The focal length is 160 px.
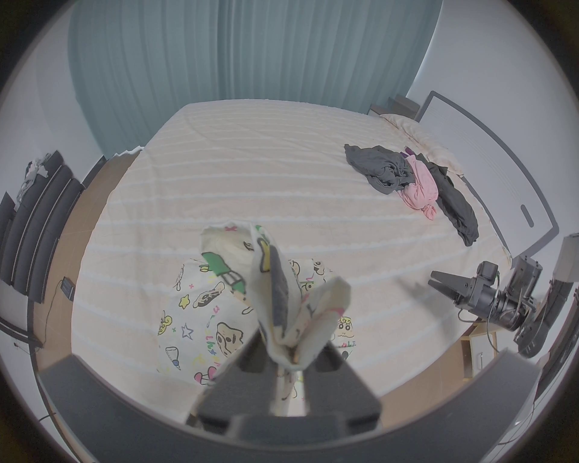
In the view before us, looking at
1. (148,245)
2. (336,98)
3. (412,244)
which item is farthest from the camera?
(336,98)

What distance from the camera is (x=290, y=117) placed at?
705 mm

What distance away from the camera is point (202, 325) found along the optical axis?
18.6cm

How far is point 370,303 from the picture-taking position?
0.27 meters

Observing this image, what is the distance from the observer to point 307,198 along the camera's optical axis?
0.40 meters

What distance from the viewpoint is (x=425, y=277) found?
12.32 inches

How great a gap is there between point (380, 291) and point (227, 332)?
297 millimetres

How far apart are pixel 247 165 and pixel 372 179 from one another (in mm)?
402

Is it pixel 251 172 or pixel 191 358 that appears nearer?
pixel 191 358

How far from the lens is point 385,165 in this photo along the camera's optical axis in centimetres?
42.8

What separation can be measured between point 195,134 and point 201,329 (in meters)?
0.70

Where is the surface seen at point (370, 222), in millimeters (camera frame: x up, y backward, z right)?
(23, -384, 218)

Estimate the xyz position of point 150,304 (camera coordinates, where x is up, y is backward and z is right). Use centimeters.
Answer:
(-13.6, -21.7, -25.7)

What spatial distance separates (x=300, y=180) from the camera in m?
0.43

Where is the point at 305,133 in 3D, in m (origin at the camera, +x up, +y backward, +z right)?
(0.419, -0.602, 0.072)

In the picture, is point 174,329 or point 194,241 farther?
point 194,241

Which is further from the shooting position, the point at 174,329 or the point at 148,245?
the point at 148,245

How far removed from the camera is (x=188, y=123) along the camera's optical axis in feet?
1.95

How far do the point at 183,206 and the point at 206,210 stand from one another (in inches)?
2.64

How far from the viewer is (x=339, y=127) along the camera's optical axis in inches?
28.17

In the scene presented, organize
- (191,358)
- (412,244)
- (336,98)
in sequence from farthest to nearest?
1. (336,98)
2. (412,244)
3. (191,358)

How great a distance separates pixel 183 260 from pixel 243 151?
0.39m

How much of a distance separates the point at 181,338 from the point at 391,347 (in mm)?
365
